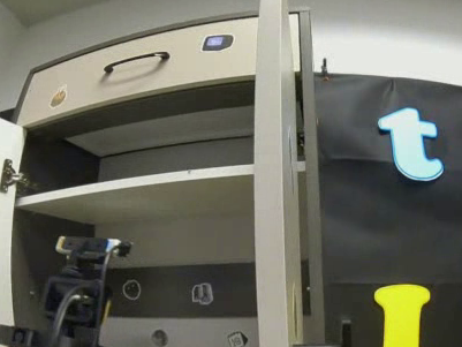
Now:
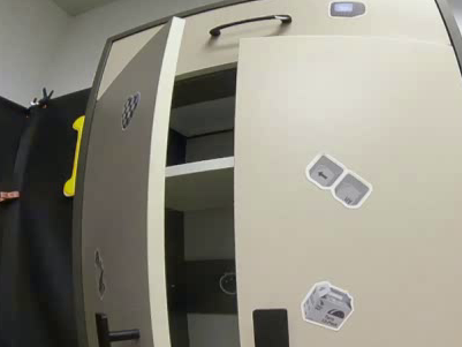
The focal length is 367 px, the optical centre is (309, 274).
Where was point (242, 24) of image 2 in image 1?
[130, 61]
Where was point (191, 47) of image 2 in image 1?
[87, 84]
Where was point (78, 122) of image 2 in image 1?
hidden
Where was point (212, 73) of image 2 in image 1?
[104, 106]
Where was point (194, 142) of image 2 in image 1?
[105, 161]
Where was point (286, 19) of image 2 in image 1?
[164, 55]
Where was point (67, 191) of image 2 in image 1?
hidden
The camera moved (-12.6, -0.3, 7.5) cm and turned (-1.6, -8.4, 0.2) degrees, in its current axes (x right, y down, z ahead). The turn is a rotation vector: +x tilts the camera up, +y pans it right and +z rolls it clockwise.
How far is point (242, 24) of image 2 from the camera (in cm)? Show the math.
Same point in image 1: (130, 61)
Lens distortion: too large to triangulate
Depth by eye ≈ 39.6 cm
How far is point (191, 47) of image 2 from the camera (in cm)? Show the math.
Same point in image 1: (87, 84)
Lens distortion: too large to triangulate
Depth by eye ≈ 40.7 cm
